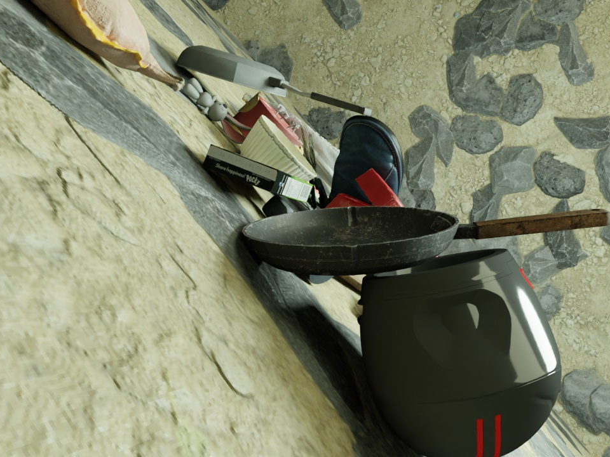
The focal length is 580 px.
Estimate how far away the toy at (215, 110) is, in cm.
84.0
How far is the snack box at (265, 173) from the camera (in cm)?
68.2
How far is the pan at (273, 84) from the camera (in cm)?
92.1
